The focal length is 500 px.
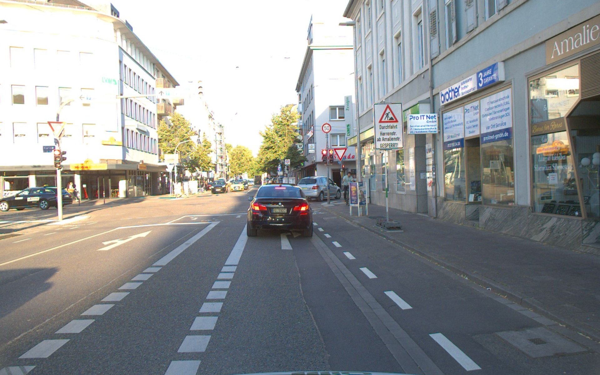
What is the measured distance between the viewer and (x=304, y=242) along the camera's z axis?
13486mm

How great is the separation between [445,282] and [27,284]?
20.6 ft

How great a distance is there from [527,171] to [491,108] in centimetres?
229

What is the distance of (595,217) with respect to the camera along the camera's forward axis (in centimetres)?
891

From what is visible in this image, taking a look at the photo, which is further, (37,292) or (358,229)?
(358,229)

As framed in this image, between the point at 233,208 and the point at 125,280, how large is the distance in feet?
67.1

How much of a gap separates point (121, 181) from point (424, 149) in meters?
38.4

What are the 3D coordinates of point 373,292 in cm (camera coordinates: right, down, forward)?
(97, 147, 718)

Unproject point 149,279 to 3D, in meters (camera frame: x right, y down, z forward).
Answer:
(-2.50, 1.45, 8.09)

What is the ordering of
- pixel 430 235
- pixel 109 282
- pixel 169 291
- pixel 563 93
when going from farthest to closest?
pixel 430 235 > pixel 563 93 > pixel 109 282 > pixel 169 291

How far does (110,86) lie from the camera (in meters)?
47.1

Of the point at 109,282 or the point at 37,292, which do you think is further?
the point at 109,282

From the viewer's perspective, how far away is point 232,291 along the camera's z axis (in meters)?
7.21

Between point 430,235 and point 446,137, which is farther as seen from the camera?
point 446,137

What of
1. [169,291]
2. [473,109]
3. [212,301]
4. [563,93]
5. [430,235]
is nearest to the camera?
[212,301]

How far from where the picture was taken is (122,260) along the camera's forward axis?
10173mm

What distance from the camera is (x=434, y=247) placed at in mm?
10223

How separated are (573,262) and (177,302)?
610 cm

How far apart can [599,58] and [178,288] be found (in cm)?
771

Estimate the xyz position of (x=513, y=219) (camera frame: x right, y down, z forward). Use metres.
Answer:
(4.76, 0.76, 11.51)

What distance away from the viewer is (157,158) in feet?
211

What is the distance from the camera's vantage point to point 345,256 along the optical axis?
10.6 m

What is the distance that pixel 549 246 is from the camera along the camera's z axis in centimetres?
961
